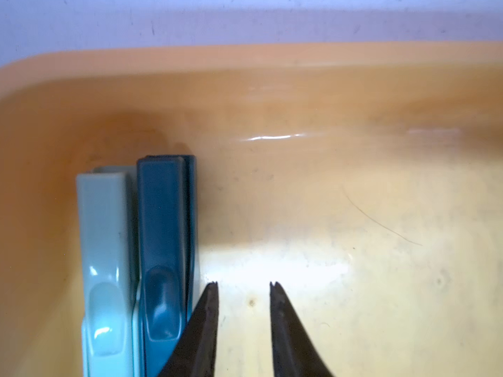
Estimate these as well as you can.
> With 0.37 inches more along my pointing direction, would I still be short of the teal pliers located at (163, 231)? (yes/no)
yes
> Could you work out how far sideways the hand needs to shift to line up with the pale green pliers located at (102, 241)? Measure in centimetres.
For the pale green pliers located at (102, 241): 6.1 centimetres to the left.
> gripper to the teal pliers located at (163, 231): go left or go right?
Should be left.
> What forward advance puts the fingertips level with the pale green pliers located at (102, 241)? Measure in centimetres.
Looks like 1.6 centimetres.
